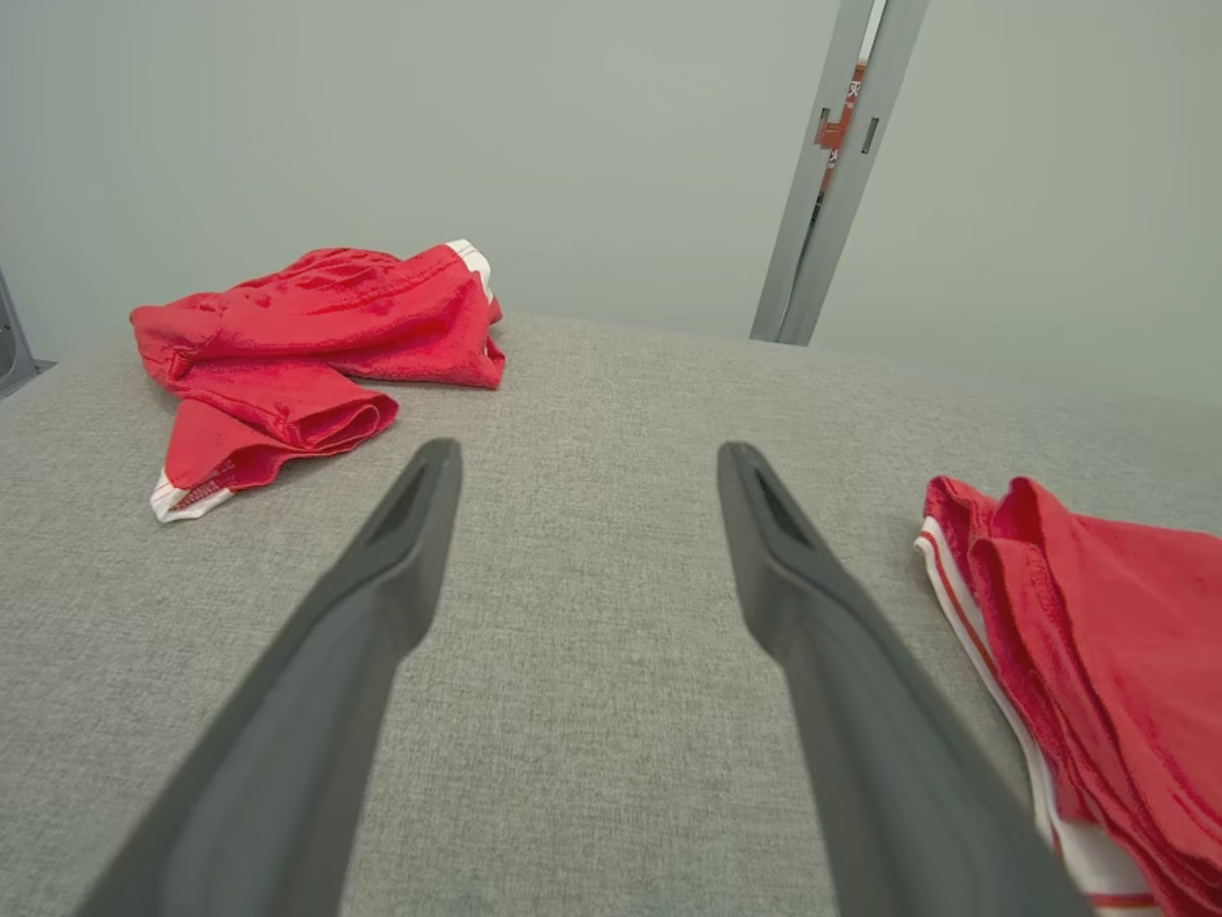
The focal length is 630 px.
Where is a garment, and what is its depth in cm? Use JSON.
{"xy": [369, 315], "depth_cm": 34.7}
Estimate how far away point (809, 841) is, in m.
0.176
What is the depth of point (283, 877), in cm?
5.5
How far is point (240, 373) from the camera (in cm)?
31.0
